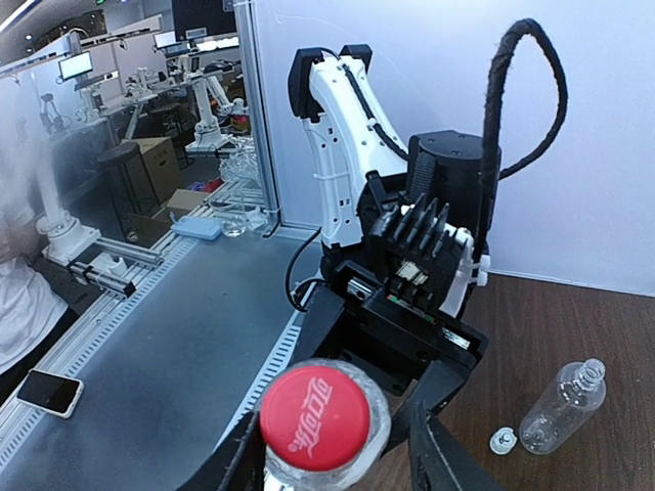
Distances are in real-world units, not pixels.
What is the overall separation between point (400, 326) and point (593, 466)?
446 millimetres

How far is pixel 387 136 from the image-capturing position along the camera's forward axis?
32.4 cm

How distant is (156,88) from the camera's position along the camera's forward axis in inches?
124.03

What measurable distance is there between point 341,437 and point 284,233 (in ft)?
2.48

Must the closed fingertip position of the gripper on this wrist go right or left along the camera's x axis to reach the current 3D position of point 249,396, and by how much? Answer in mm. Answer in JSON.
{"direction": "left", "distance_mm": 127}

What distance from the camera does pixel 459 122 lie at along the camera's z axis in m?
0.57

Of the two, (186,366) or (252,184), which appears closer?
(186,366)

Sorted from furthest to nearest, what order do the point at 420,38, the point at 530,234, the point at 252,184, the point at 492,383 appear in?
the point at 252,184 → the point at 530,234 → the point at 420,38 → the point at 492,383

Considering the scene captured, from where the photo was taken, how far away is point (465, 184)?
199mm

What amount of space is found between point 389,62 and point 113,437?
775 mm

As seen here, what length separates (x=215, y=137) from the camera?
1269mm

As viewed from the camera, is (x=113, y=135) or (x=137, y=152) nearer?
(x=137, y=152)

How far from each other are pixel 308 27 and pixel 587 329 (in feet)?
2.50

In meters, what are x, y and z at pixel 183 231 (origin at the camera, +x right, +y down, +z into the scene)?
(-0.384, -0.031, 0.842)

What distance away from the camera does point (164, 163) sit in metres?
2.66

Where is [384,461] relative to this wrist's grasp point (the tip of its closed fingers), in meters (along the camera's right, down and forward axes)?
(0.066, 0.230, 0.297)

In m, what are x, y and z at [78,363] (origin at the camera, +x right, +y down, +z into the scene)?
(-0.494, 0.233, 0.522)

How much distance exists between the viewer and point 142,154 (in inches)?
90.03

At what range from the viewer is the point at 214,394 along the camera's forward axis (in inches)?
19.00

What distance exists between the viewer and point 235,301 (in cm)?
64.8

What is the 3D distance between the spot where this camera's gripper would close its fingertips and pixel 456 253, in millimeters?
75

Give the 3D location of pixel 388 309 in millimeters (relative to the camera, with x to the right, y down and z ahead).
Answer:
(30, 35, 181)

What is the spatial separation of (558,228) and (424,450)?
695 millimetres

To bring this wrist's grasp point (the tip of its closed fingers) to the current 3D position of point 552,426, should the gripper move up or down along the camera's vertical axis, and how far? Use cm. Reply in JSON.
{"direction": "down", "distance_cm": 16.6}

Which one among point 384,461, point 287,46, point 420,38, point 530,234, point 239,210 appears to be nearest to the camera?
point 384,461

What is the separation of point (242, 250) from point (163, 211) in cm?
116.2

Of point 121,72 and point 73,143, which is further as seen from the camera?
point 121,72
